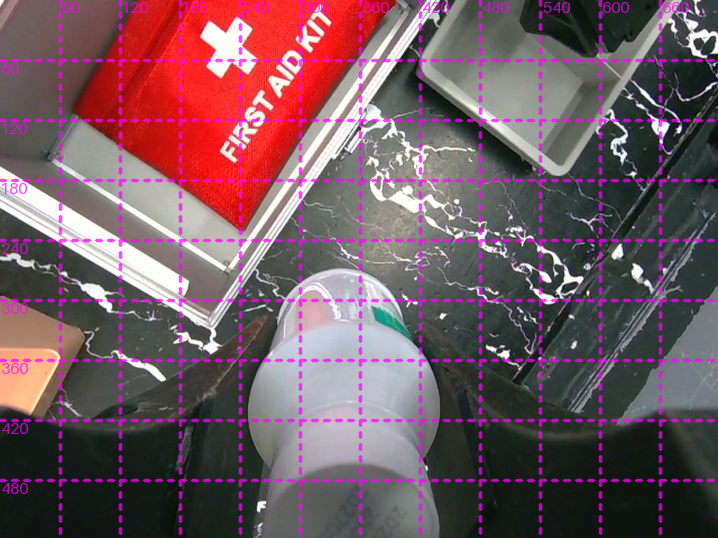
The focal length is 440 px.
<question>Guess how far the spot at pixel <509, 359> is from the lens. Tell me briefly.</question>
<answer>40.5 cm.</answer>
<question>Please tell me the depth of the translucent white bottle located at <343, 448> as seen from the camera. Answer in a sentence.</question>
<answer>It's about 7.4 cm away.</answer>
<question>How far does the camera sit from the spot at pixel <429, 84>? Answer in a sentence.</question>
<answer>It's about 31.9 cm away.</answer>
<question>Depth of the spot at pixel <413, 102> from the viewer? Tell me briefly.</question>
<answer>Close to 34.2 cm.</answer>
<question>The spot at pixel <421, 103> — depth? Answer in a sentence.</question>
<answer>The depth is 34.3 cm.</answer>
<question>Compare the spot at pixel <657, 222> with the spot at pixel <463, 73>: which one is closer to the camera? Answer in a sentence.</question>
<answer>The spot at pixel <463, 73> is nearer the lens.</answer>
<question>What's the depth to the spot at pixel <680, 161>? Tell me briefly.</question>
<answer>Depth: 39.4 cm.</answer>
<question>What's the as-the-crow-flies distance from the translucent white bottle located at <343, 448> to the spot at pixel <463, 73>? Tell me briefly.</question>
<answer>Just about 33.9 cm.</answer>
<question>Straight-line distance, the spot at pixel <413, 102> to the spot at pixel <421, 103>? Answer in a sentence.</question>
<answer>My estimate is 0.6 cm.</answer>
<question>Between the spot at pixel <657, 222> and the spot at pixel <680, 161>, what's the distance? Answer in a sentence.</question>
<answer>They're about 5.7 cm apart.</answer>
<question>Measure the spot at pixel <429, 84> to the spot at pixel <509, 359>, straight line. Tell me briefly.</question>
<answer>25.0 cm</answer>
